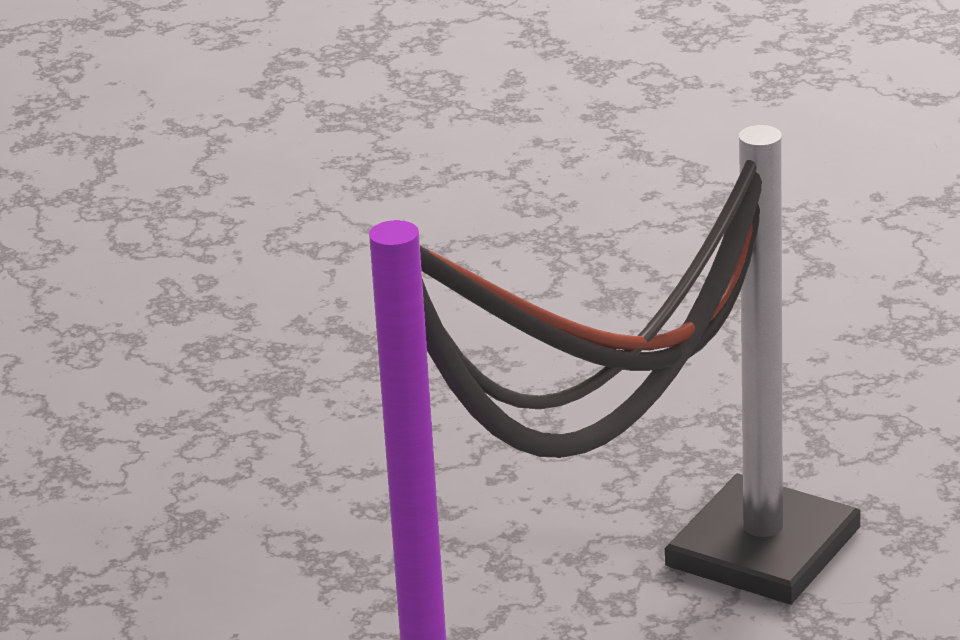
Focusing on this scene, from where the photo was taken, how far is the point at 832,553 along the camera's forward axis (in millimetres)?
1756

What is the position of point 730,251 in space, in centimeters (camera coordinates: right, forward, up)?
(12.2, 164.1, 3.3)

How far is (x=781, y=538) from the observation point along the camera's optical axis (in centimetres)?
175.3

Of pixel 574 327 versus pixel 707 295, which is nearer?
pixel 574 327

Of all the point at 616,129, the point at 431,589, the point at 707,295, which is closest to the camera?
the point at 431,589

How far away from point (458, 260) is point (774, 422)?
0.38 m

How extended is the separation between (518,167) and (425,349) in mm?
764

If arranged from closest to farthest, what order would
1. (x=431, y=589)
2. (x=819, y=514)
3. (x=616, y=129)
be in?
(x=431, y=589), (x=819, y=514), (x=616, y=129)

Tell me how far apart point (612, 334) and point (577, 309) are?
1.436ft

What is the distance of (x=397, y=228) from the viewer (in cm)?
136.7

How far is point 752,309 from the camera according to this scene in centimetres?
168.5

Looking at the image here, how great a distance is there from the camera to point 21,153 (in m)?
2.19

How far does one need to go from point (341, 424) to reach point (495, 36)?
0.49 m

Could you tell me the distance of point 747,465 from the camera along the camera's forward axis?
1.74m

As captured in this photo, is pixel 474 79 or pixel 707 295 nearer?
pixel 707 295

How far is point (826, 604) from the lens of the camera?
172.6 cm

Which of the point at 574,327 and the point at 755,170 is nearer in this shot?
the point at 574,327

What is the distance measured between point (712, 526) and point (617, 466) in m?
0.10

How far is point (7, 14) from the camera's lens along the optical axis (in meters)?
2.38

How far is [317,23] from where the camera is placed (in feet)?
7.67

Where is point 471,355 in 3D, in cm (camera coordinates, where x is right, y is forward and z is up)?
(-0.5, 195.2, -2.1)

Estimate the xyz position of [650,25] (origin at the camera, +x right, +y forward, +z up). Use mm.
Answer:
(117, 2311, 202)

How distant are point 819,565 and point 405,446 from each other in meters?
0.40
